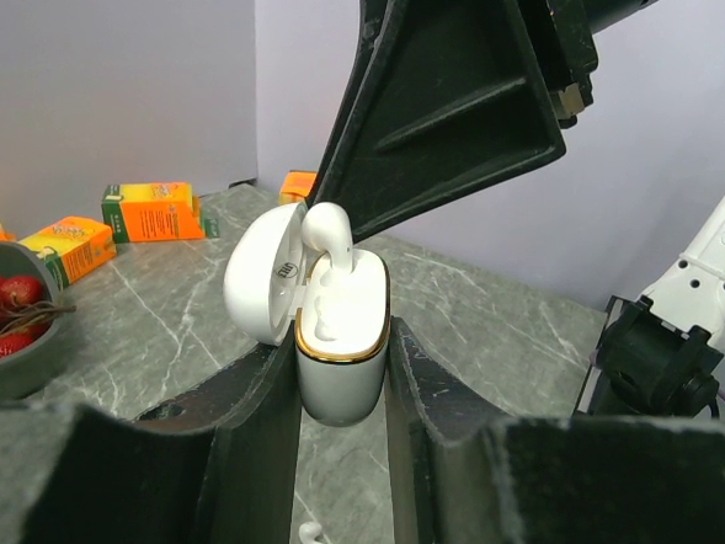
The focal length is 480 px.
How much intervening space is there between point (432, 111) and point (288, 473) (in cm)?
10.6

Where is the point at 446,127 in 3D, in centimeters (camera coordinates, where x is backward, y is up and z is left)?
(-14.4, 4.3, -2.5)

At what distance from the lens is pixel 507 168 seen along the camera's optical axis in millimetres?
142

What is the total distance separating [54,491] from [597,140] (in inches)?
28.09

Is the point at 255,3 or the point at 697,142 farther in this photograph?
the point at 255,3

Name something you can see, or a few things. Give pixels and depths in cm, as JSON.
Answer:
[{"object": "white earbud", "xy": [326, 227], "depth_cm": 13.8}, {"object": "white charging case", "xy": [342, 297], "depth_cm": 12.4}, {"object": "stemmed earbud", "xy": [314, 538], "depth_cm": 36.8}]

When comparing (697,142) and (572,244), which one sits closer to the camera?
(697,142)

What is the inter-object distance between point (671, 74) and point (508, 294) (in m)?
0.337

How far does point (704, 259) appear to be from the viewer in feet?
1.228

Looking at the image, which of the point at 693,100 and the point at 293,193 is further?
the point at 293,193

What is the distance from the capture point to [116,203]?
2.286ft

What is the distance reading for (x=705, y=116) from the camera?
55.9cm

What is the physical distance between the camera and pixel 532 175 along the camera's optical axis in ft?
2.300

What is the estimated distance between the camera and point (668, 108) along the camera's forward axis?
576 mm

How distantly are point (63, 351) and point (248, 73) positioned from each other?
0.600 m

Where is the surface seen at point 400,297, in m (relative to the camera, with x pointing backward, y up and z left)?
(-0.668, -0.035, -0.053)

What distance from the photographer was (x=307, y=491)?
403 millimetres

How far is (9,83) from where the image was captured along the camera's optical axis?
617mm
